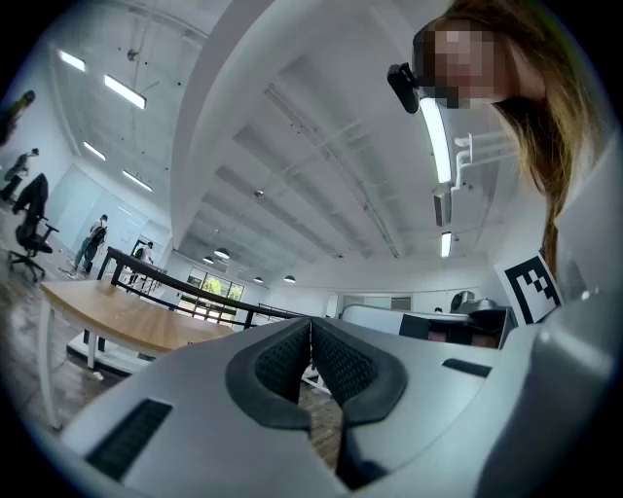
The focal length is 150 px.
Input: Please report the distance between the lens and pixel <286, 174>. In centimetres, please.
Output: 317.2
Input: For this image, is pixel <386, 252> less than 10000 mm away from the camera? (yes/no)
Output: Yes.
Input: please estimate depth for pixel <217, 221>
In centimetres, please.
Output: 543.2
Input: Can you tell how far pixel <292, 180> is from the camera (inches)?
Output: 129.2
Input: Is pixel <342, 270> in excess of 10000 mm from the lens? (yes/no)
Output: No.
